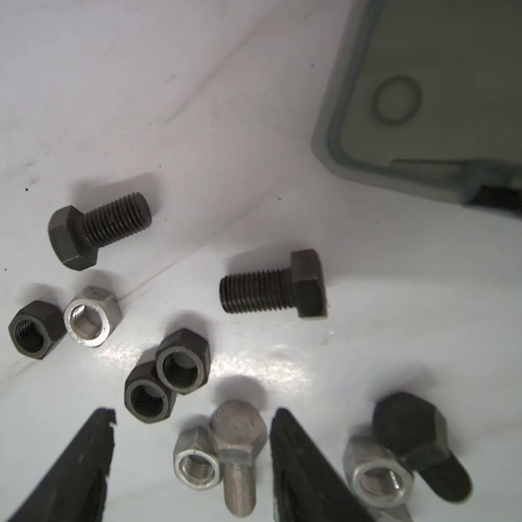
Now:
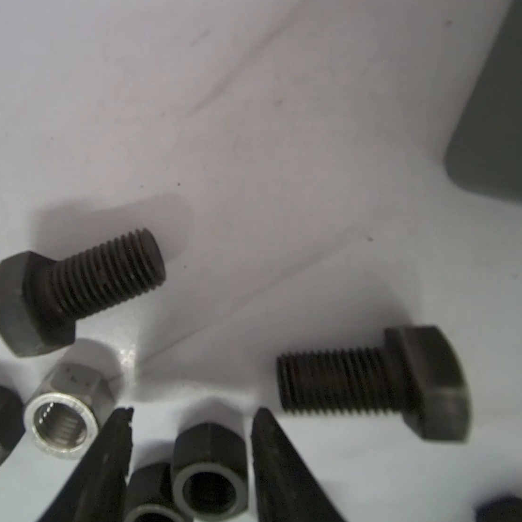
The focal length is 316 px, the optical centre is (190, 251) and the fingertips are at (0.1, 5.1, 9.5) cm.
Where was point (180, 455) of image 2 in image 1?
[162, 346]
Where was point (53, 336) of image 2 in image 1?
[85, 254]
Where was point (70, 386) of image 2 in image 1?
[93, 296]
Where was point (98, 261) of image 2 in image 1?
[109, 210]
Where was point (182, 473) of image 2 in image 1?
[161, 355]
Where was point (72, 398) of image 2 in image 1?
[94, 302]
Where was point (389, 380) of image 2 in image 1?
[281, 283]
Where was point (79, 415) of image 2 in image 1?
[98, 317]
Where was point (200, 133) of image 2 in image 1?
[172, 134]
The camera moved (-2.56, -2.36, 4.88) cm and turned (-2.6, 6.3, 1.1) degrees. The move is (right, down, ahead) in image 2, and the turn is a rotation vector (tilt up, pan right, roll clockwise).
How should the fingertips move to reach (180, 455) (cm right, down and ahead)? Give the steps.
Match in image 1: (162, 346)
Lens distortion: small
Corrected for the turn = (162, 346) rotated by (2.6, -6.3, -1.1) degrees = (129, 333)
Parallax in y = 333 - 455 = -122 px
Pixels from centre = 333 - 251 = 82 px
Depth = (focal length * move down - pixels from centre * move ahead) / parallax = (316 * (-2.36) - 82 * 4.88) / (-122) = (-745.76 - 400.16) / (-122) = -1145.92 / (-122) = 9.4 cm
Right of the camera: about -0.3 cm
Down from the camera: about 5.7 cm
From the fingertips = (right, down, depth) - fingertips = (-0.3, 5.7, 9.4) - (0.1, 5.1, 9.5) = (-0.4, 0.6, -0.1) cm
If I closed now, would that point be between the fingertips? yes
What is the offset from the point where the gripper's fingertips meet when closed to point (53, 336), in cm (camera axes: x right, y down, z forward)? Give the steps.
Match in image 1: (85, 254)
Lens distortion: small
Corrected for the turn = (85, 254) rotated by (2.6, -6.3, -1.1) degrees = (45, 242)
Parallax in y = 242 - 336 = -94 px
Pixels from centre = 242 - 251 = -9 px
Depth = (focal length * move down - pixels from centre * move ahead) / parallax = (316 * (-2.36) - (-9) * 4.88) / (-94) = (-745.76 - (-43.92)) / (-94) = -701.84 / (-94) = 7.5 cm
Right of the camera = (x - centre x) * depth / focal length = (53 - 190) * 7.5 / 316 = -3.3 cm
Down from the camera = (y - centre y) * depth / focal length = (336 - 251) * 7.5 / 316 = 2.0 cm
From the fingertips = (right, down, depth) - fingertips = (-3.3, 2.0, 7.5) - (0.1, 5.1, 9.5) = (-3.4, -3.1, -2.0) cm
If I closed now, would that point be between the fingertips? no
